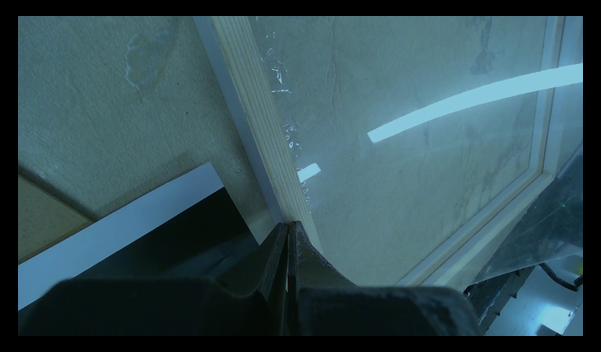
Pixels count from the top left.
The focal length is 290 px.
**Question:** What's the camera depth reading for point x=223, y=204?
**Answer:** 14.0 cm.

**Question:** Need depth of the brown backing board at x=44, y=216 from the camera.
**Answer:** 10.6 cm.

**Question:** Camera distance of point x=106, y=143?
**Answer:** 11.3 cm.

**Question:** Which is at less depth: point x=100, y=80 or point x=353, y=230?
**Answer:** Point x=100, y=80.

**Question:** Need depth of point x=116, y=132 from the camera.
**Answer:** 11.3 cm.

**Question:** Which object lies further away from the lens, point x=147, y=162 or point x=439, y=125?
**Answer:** Point x=439, y=125.

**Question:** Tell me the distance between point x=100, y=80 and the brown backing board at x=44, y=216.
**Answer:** 5.5 cm.

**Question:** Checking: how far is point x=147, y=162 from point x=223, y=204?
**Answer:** 3.8 cm.

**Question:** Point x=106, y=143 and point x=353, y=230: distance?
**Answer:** 15.6 cm.

